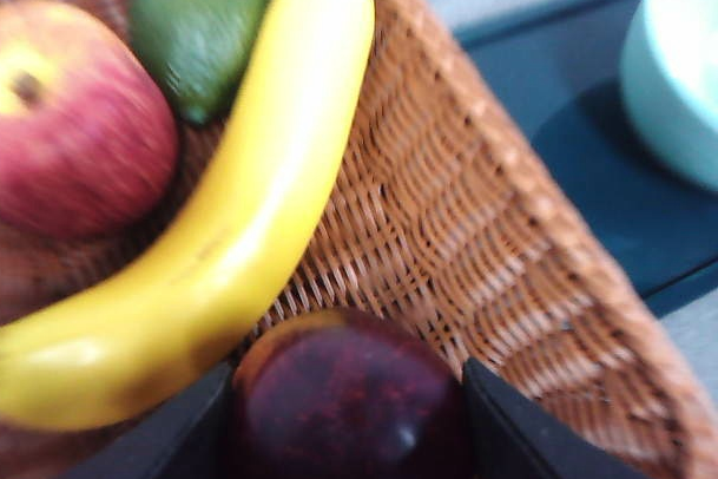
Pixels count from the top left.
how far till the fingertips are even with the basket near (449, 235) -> 82 mm
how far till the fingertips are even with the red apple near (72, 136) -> 52 mm
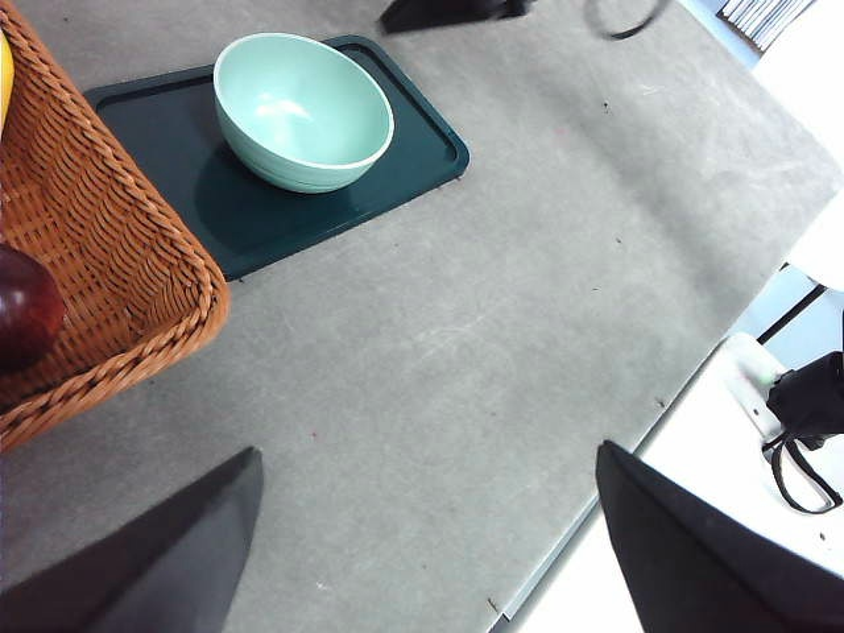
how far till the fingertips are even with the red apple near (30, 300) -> 148 mm
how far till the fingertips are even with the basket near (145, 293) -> 203 mm
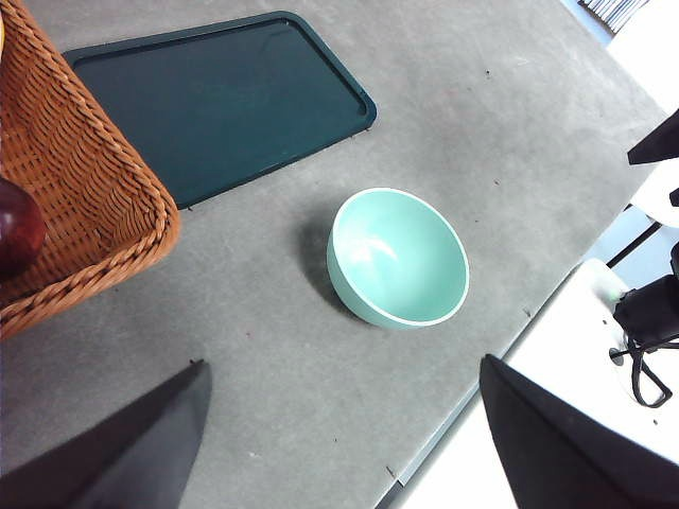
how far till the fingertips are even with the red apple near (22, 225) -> 151 mm
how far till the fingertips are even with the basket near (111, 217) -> 204 mm
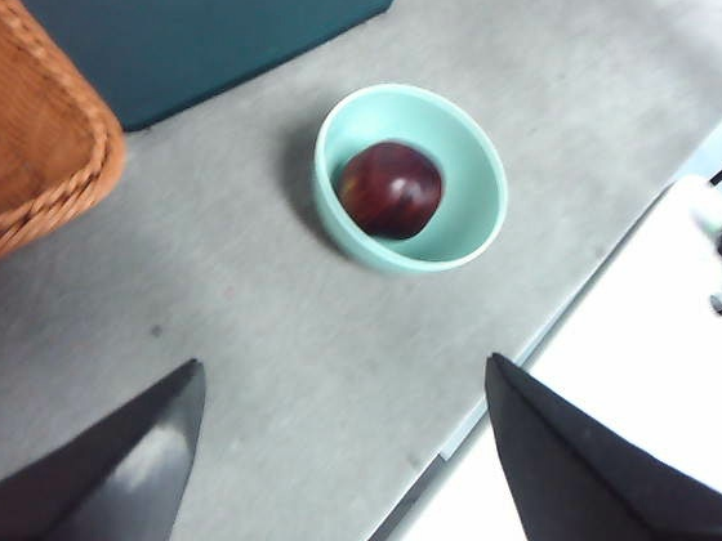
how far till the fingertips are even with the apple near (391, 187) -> 216 mm
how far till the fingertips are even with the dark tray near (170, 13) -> 308 mm
